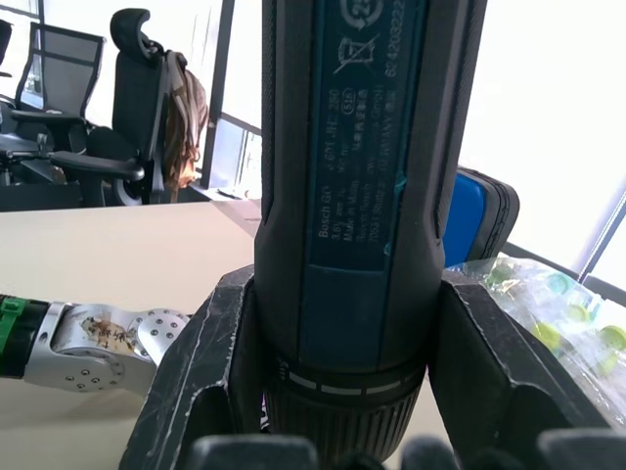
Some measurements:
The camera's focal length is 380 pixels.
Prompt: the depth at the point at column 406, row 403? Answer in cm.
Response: Roughly 8.1 cm from the viewpoint.

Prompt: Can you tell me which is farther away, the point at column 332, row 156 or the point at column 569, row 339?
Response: It would be the point at column 569, row 339.

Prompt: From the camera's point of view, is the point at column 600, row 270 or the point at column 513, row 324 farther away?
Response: The point at column 600, row 270 sits farther back.

